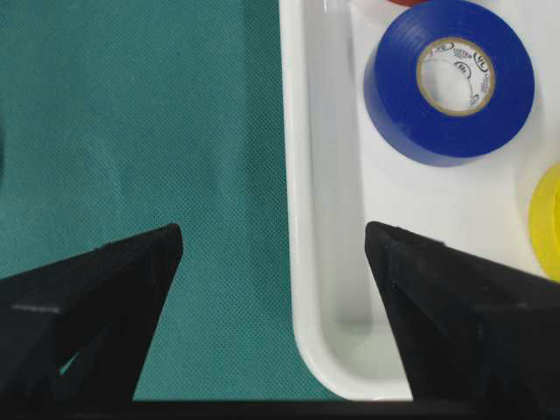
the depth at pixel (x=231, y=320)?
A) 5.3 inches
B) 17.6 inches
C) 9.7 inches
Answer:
C
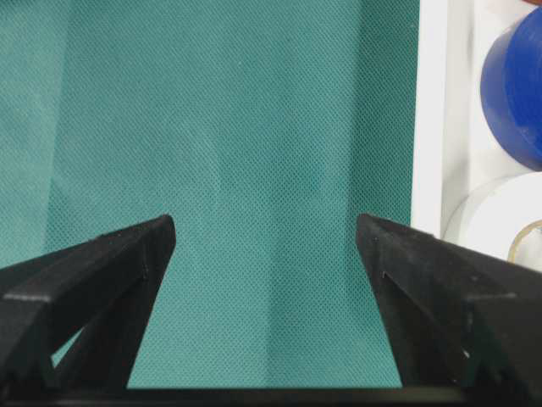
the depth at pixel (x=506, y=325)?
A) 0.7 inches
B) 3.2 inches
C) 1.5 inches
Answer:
B
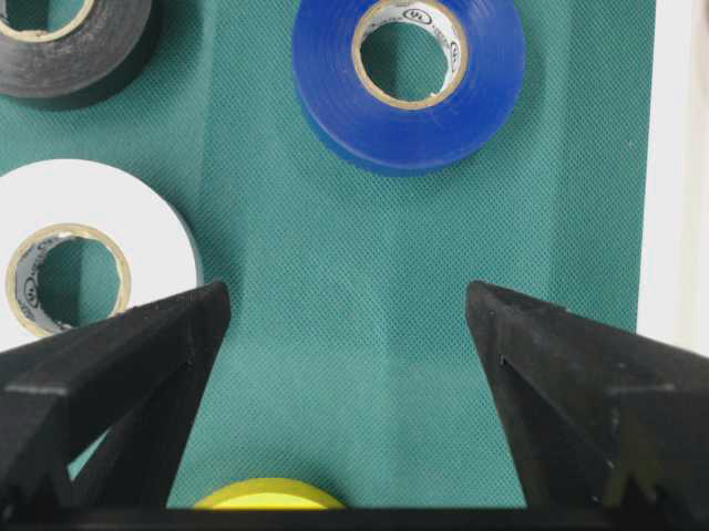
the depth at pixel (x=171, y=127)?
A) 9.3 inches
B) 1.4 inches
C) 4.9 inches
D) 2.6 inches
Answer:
A
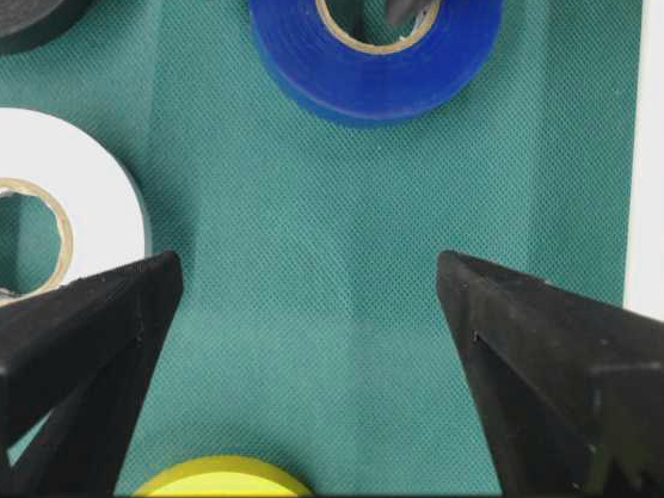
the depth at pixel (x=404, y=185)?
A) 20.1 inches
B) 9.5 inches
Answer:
B
